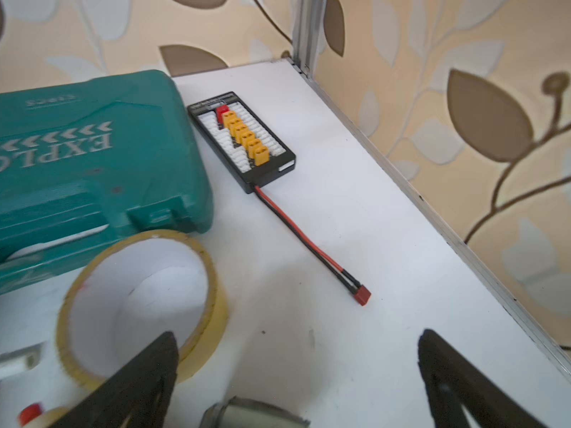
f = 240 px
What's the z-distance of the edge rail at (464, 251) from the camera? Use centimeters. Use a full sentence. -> The range from the camera to the edge rail at (464, 251) is 27 cm.
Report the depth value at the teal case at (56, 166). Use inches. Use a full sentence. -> The camera is separated from the teal case at (56, 166) by 8 in.
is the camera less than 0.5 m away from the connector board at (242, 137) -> Yep
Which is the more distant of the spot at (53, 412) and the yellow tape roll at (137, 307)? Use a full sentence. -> Given the spot at (53, 412) and the yellow tape roll at (137, 307), the farther one from the lens is the yellow tape roll at (137, 307).
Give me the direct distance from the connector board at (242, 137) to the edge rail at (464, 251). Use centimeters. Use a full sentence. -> The Euclidean distance from the connector board at (242, 137) to the edge rail at (464, 251) measures 28 cm.
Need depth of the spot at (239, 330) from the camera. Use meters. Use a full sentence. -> In this image, the depth of the spot at (239, 330) is roughly 0.19 m.
